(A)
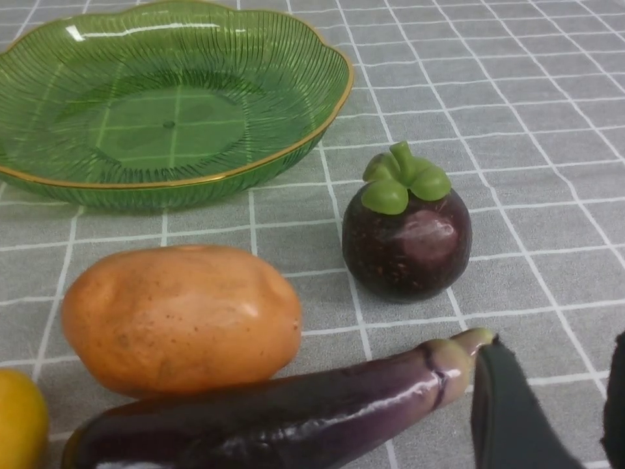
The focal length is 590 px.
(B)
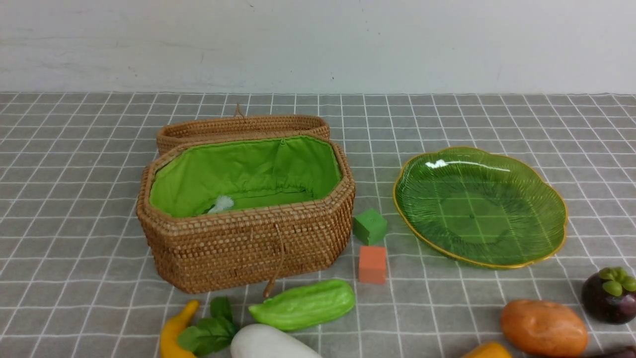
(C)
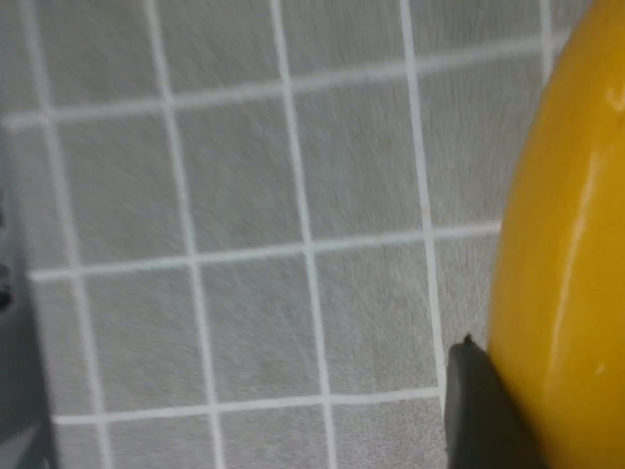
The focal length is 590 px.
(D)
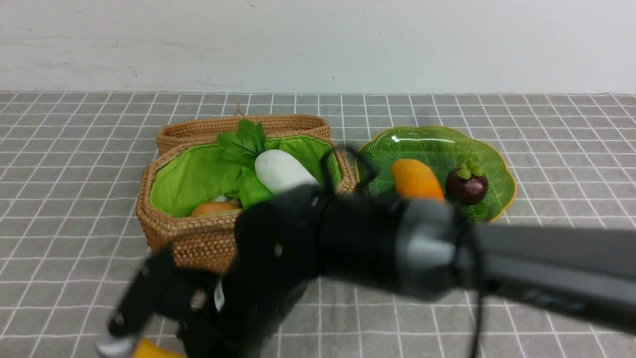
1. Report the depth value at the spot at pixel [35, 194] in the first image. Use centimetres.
32.2 cm
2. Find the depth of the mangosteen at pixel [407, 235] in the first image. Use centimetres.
24.8 cm
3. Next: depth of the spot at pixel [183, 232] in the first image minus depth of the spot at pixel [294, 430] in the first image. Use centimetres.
14.5 cm
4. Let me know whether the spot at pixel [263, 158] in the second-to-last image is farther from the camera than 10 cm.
yep
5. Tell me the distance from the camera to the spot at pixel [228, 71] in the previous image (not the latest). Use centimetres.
21.7 cm
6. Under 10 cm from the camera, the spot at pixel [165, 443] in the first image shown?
nope
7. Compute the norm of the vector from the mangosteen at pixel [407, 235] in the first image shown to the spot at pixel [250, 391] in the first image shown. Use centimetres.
9.5 cm
